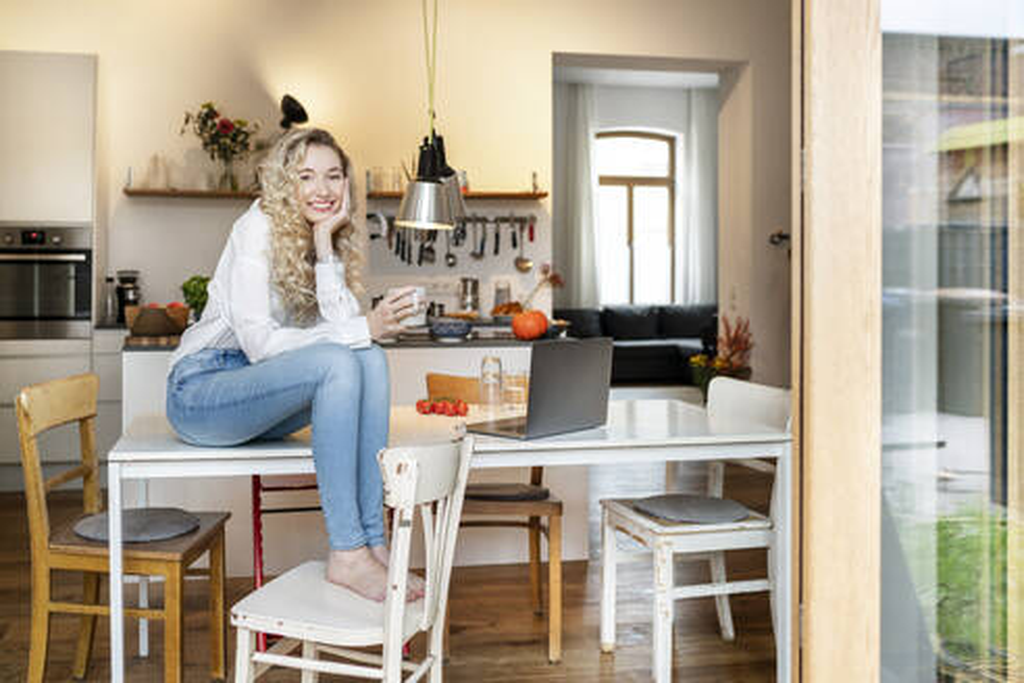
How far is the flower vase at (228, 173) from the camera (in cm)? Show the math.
Endpoints: (227, 159), (227, 191)
Physical size: about 19.1 cm
Size in the image = 191 - 159 = 32 px
Focal length: about 1030 px
Depth = focal length * physical size / size in the image = 1030 * 19.1 / 32 = 614.8 cm
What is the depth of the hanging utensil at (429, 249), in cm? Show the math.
Endpoints: (429, 230), (428, 263)
Physical size: about 20.9 cm
Size in the image = sqrt((429 - 428)^2 + (263 - 230)^2) = 33 px
Depth = focal length * physical size / size in the image = 1030 * 20.9 / 33 = 652.3 cm
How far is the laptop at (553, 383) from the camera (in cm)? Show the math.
Endpoints: (468, 425), (603, 425)
Physical size: about 31.2 cm
Size in the image = 603 - 468 = 135 px
Depth = focal length * physical size / size in the image = 1030 * 31.2 / 135 = 238.0 cm
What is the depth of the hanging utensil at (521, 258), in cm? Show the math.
Endpoints: (517, 225), (526, 274)
Physical size: about 31.8 cm
Size in the image = sqrt((526 - 517)^2 + (274 - 225)^2) = 50 px
Depth = focal length * physical size / size in the image = 1030 * 31.8 / 50 = 655.1 cm
